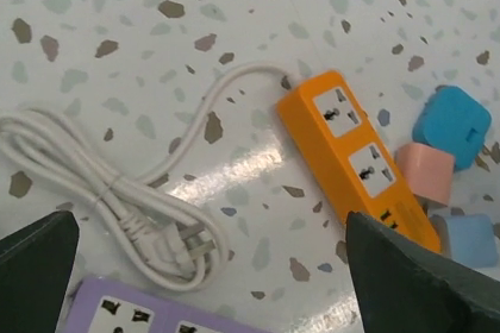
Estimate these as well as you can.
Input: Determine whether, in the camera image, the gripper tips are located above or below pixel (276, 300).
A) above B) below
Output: A
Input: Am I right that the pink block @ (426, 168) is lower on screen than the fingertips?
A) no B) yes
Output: A
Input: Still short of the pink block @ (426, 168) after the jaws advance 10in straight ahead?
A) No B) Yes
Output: A
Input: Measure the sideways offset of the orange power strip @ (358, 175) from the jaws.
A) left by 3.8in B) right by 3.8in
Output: B
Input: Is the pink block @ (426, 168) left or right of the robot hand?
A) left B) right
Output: B
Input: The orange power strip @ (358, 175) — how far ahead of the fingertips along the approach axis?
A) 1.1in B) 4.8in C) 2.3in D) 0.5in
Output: B
